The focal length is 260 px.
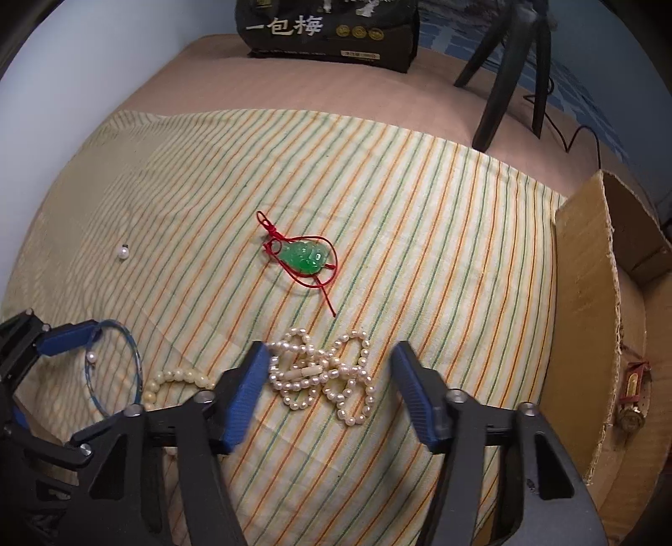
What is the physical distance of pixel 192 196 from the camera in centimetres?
15.7

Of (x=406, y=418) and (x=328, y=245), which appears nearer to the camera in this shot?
(x=406, y=418)

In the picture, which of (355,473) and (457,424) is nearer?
(457,424)

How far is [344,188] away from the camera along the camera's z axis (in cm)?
15.0

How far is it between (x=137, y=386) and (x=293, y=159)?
0.179 m

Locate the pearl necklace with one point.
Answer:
[324,374]

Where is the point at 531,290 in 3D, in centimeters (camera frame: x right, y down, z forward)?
(12.1, 0.6, 12.2)

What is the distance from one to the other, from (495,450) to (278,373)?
0.404ft

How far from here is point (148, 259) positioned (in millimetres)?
142

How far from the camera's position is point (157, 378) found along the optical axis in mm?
112

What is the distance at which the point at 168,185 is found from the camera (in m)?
0.164

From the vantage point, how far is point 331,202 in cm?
14.7

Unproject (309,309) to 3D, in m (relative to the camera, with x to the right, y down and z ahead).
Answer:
(-0.010, 0.015, 0.125)

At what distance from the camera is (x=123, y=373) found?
0.381 ft

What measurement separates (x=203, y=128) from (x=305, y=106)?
95 millimetres

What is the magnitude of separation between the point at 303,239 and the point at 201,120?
174 mm

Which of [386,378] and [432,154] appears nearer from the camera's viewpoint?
[386,378]

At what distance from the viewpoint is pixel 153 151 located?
0.593ft
